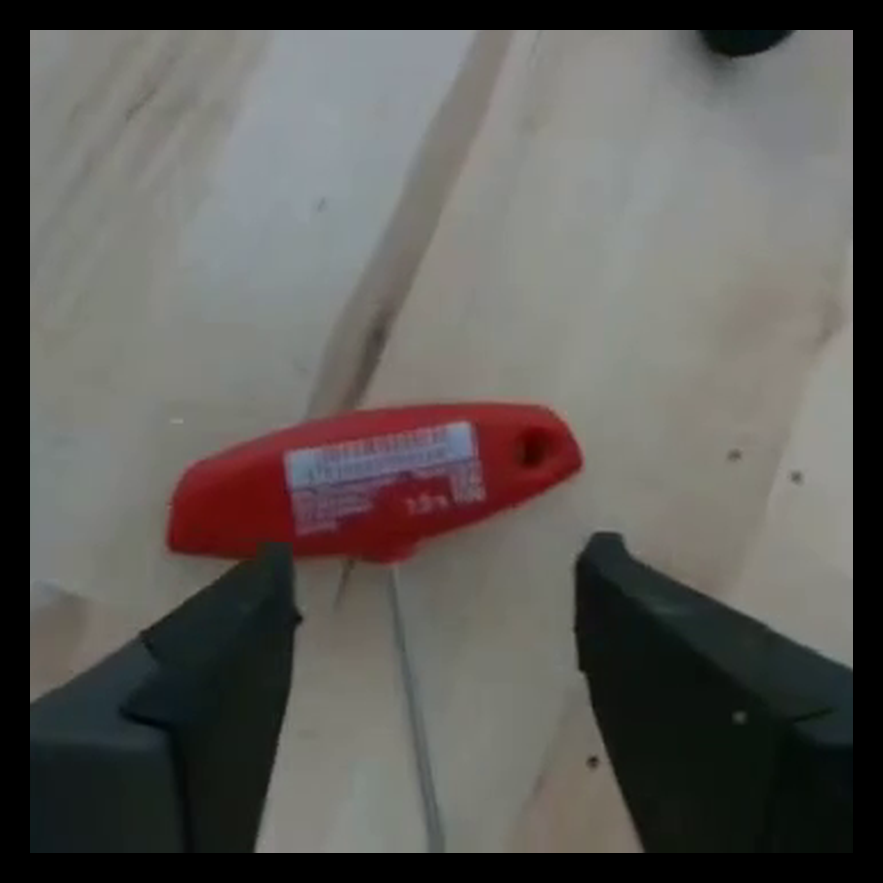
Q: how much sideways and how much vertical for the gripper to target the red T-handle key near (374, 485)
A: It needs 0.010 meters to the left and 0.004 meters up.
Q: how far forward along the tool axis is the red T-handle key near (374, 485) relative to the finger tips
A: The red T-handle key near (374, 485): 0.025 meters.
